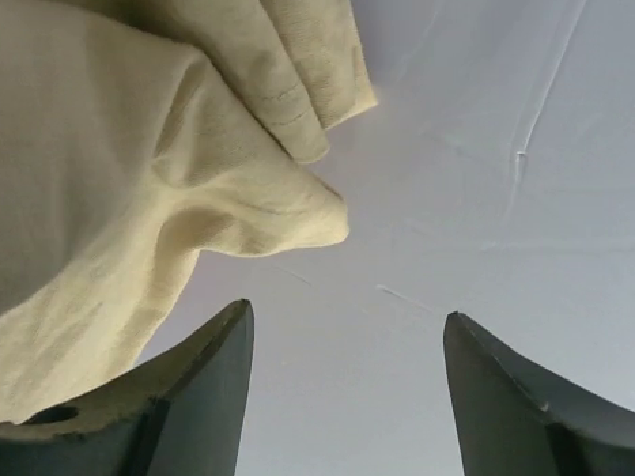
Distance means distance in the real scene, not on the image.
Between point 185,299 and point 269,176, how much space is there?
0.137 meters

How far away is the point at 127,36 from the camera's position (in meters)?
0.100

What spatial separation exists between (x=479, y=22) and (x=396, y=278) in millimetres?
93

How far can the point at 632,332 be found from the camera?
163 millimetres

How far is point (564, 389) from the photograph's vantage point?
82 millimetres

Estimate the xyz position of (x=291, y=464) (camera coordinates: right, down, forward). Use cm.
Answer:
(-1.4, 12.6, 29.5)

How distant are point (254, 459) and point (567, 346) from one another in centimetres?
20.1

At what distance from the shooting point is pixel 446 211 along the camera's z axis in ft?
0.562

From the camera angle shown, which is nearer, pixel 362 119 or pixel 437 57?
pixel 437 57

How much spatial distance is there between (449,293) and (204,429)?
0.375ft

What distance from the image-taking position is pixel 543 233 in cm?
16.0

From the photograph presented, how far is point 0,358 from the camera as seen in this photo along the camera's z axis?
141mm

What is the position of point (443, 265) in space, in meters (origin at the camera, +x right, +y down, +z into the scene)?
(0.044, 0.010, 0.183)

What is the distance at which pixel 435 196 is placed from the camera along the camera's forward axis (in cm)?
17.0

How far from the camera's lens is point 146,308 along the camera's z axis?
194mm

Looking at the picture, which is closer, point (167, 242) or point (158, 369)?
point (158, 369)

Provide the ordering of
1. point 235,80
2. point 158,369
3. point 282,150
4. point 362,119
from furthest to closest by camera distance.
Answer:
point 362,119 → point 282,150 → point 235,80 → point 158,369

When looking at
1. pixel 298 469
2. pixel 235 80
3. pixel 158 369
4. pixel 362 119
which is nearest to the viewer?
pixel 158 369

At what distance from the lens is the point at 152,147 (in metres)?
0.107

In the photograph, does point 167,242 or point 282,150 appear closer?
point 282,150

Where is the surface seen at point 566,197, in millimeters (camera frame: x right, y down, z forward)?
(73, -12, 151)

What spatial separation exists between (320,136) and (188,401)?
0.260 feet
